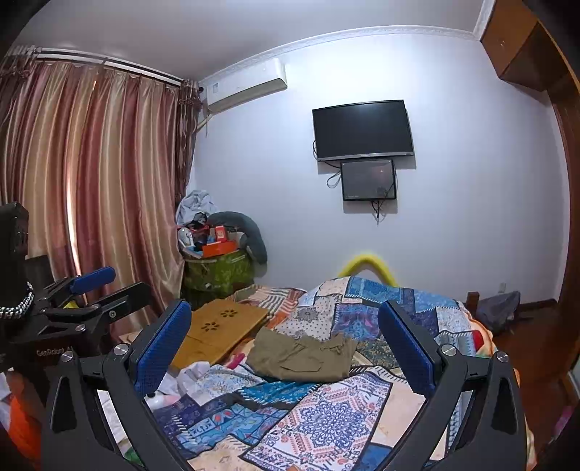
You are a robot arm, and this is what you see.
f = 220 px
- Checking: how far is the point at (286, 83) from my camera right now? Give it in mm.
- 1618 mm.
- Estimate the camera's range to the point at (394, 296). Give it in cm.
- 82.8 cm.
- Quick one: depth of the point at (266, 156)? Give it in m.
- 1.831 m.
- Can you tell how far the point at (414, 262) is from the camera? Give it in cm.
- 146.9 cm.
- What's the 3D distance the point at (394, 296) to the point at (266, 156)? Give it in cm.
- 151.1 cm.
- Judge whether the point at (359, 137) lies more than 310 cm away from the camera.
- Nope.
